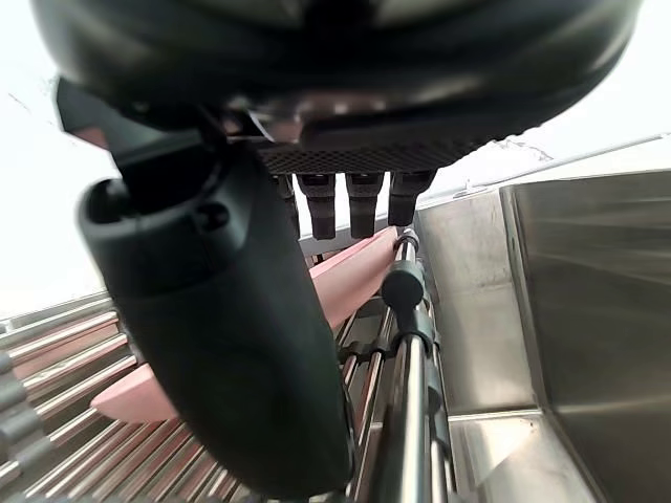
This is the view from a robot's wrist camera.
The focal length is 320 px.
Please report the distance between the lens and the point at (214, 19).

Around 3.7 centimetres.

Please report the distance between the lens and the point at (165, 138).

Around 4.7 centimetres.

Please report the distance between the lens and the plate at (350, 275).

Around 12.8 centimetres.

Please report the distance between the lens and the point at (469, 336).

Around 26.5 centimetres.

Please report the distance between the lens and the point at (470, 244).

Around 25.0 centimetres.

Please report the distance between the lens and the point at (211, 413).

Around 5.9 centimetres.

